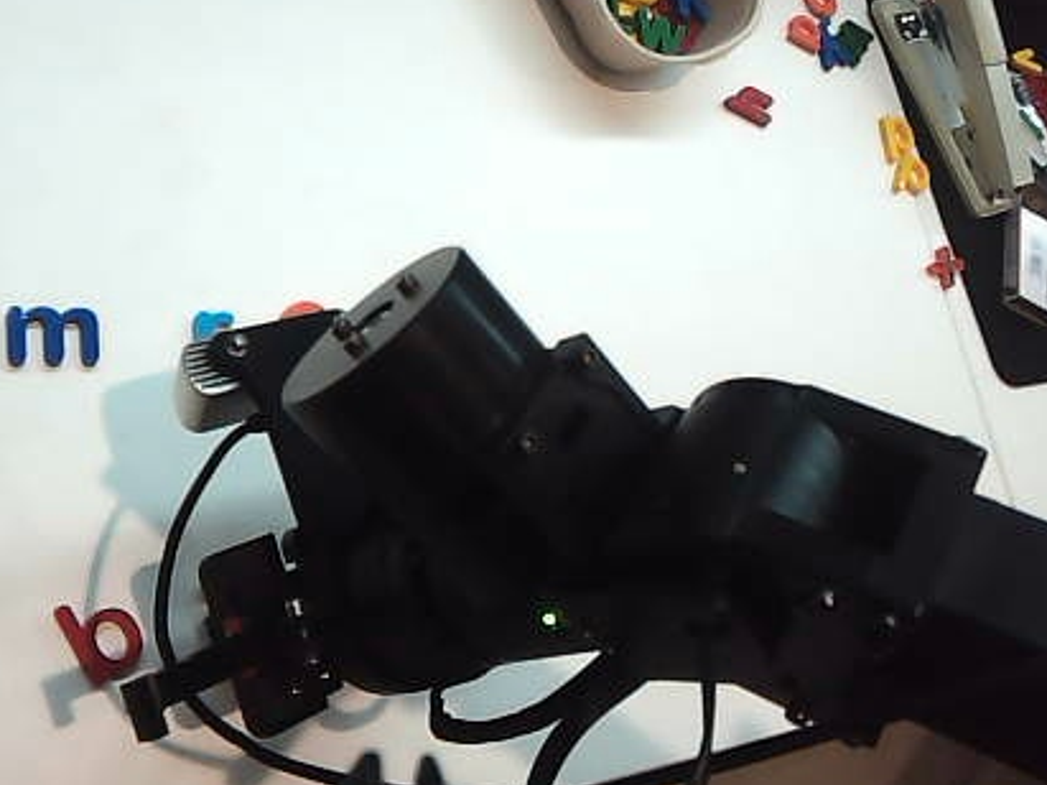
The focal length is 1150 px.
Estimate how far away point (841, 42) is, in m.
0.747
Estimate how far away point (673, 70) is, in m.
0.667
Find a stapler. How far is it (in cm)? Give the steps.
Location: (941, 44)
Edge pixels: (930, 2), (994, 214)
Apparent size = √((994 - 930)² + (214 - 2)²) = 221 px
Actual size ≈ 14.6 cm
Distance = focal length · actual size / apparent size = 1150 · 14.6 / 221 = 76.0 cm
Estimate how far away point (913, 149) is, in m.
0.742
